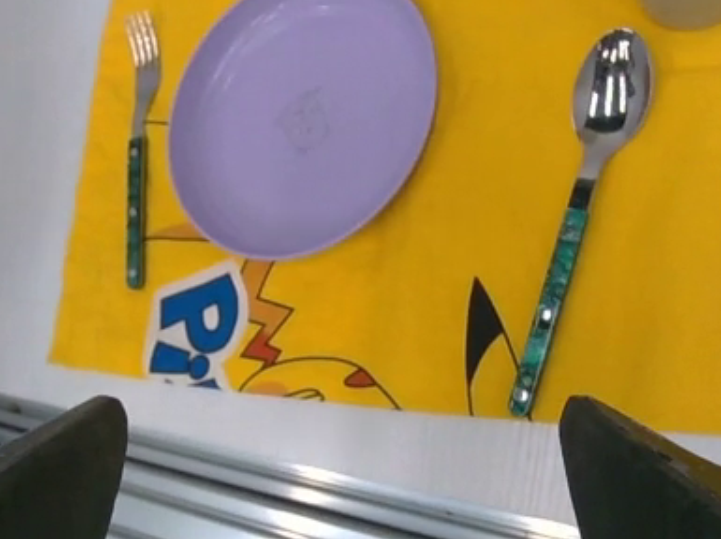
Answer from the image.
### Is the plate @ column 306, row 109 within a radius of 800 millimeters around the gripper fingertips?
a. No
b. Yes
b

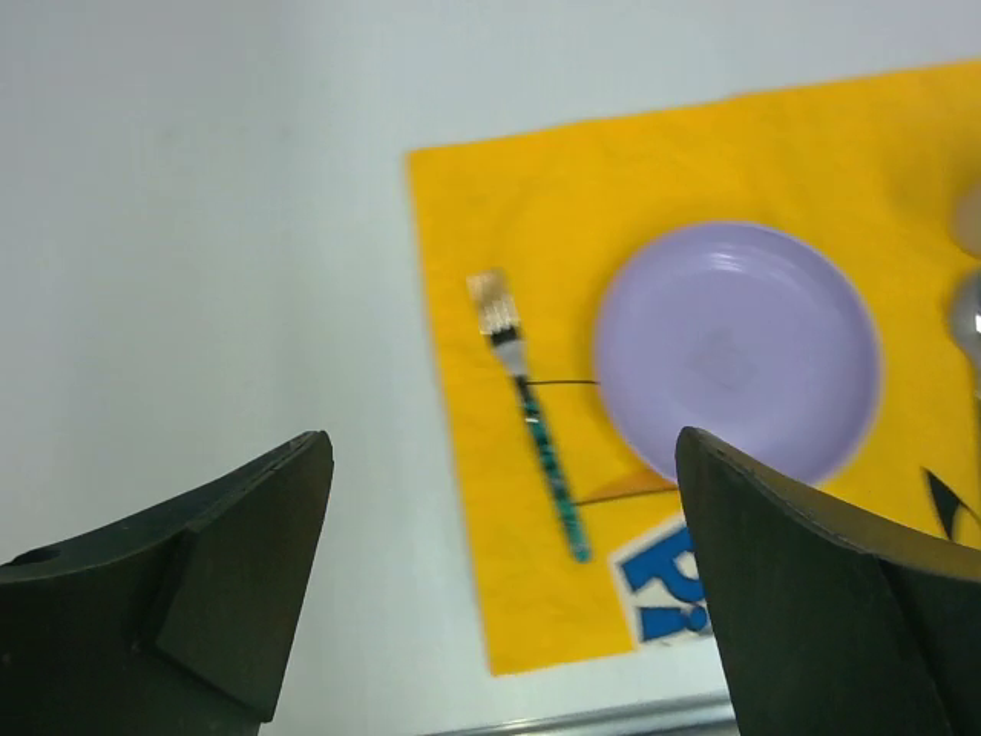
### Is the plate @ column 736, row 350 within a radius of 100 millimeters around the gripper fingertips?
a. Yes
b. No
b

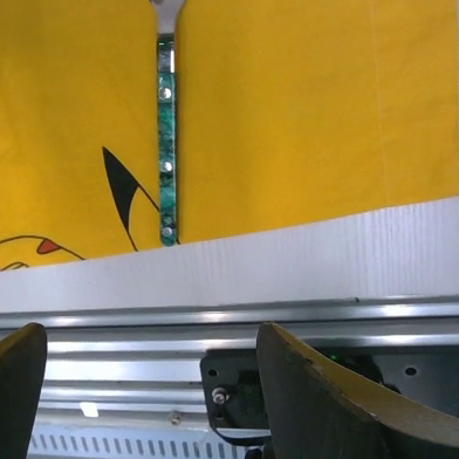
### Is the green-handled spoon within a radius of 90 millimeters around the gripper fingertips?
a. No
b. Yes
a

